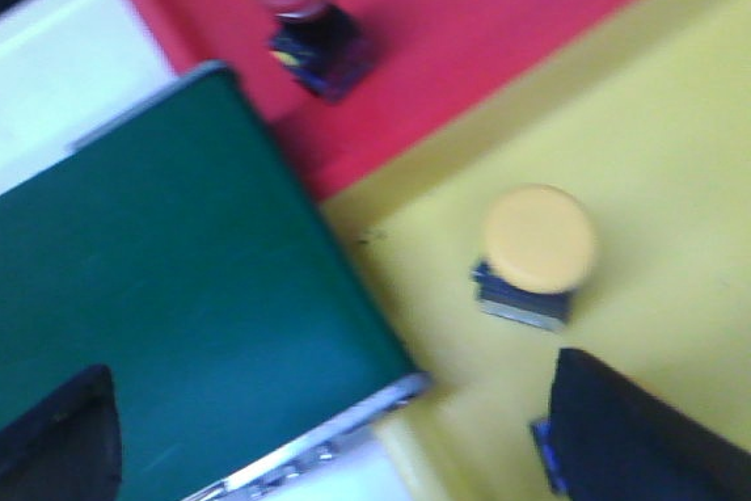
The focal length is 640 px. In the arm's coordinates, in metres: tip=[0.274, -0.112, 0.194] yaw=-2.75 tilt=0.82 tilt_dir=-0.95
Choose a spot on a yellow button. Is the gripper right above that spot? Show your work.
Yellow button: pixel (536, 253)
Where the gripper would land: (428, 467)
Gap right in the image ≈ 0.046 m
Gap up in the image ≈ 0.056 m
Image right, in the arm's axes = (cos(yaw), sin(yaw)) = (cos(-2.75), sin(-2.75)) = (-0.924, -0.382)
Image up, in the arm's axes = (-sin(yaw), cos(yaw)) = (0.382, -0.924)
Move = gap right · image right + gap up · image up = 0.046 · (-0.924, -0.382) + 0.056 · (0.382, -0.924) = (-0.021, -0.069) m
Target = tip + move = (0.274, -0.112) + (-0.021, -0.069) = (0.253, -0.181) m
Distance to move = √((-0.021)² + (-0.069)²) = 0.072 m
Lined up (within 0.02 m)? 0.072 ≥ 0.02, so no
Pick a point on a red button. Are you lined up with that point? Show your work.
Red button: pixel (302, 11)
Where the gripper would land: (428, 467)
Gap right in the image ≈ -0.030 m
Gap up in the image ≈ 0.177 m
Image right, in the arm's axes = (cos(yaw), sin(yaw)) = (cos(-2.75), sin(-2.75)) = (-0.924, -0.382)
Image up, in the arm's axes = (-sin(yaw), cos(yaw)) = (0.382, -0.924)
Move = gap right · image right + gap up · image up = -0.030 · (-0.924, -0.382) + 0.177 · (0.382, -0.924) = (0.095, -0.152) m
Target = tip + move = (0.274, -0.112) + (0.095, -0.152) = (0.369, -0.264) m
Distance to move = √(0.095² + (-0.152)²) = 0.179 m
Lined up (within 0.02 m)? 0.179 ≥ 0.02, so no
